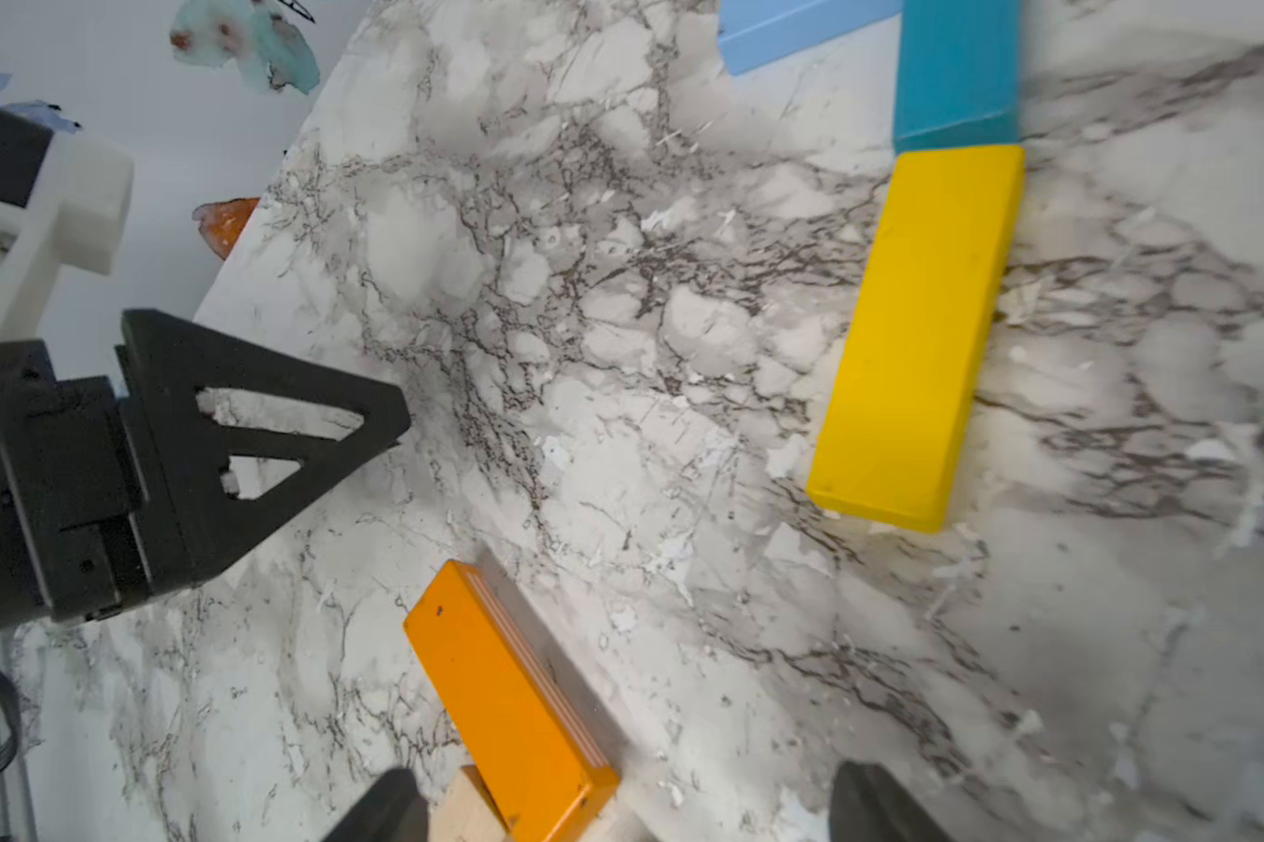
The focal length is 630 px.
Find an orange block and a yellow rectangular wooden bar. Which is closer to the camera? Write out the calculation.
Orange block: pixel (545, 767), depth ≈ 16.9 cm
Yellow rectangular wooden bar: pixel (899, 410), depth ≈ 14.7 cm
Depths: 14.7 < 16.9
Closer: yellow rectangular wooden bar
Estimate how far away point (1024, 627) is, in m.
0.134
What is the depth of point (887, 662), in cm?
14.5
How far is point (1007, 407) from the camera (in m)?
0.149
